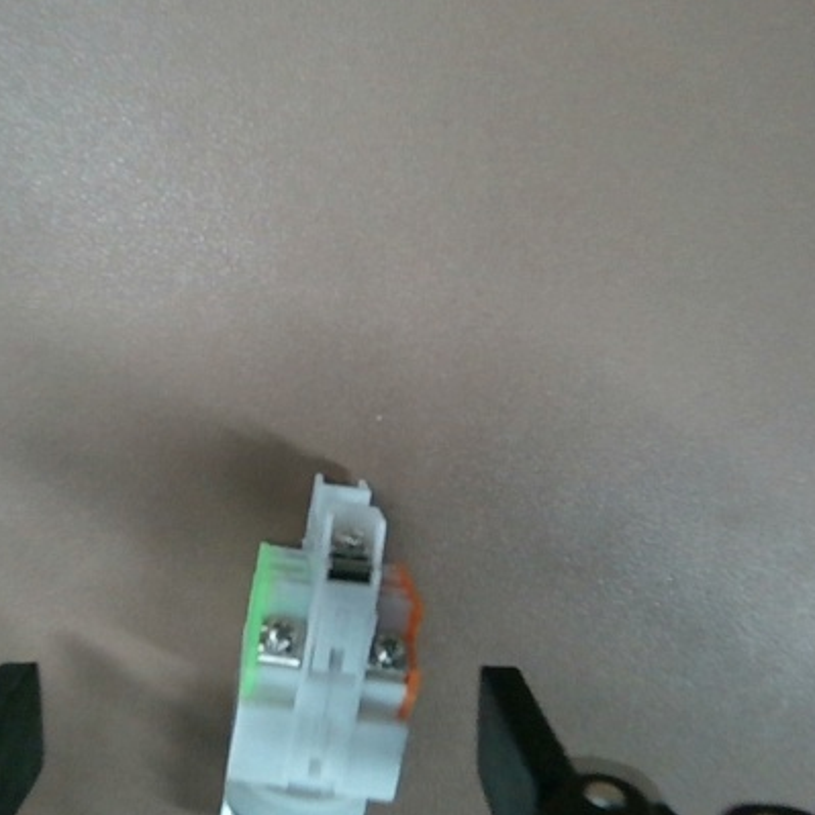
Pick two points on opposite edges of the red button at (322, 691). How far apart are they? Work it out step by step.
Actual size ≈ 3.1 cm
Endpoints: (240, 681), (412, 703)
Apparent size = √((412 − 240)² + (703 − 681)²) = 173 px
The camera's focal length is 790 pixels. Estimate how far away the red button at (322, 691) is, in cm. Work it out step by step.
Depth = focal length × actual size / apparent size = 790 × 3.1 / 173 = 14.2 cm
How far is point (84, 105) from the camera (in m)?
0.153
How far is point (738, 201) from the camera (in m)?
0.163
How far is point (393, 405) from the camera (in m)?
0.164
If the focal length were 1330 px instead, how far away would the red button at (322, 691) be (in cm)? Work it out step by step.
Depth = focal length × actual size / apparent size = 1330 × 3.1 / 173 = 23.8 cm
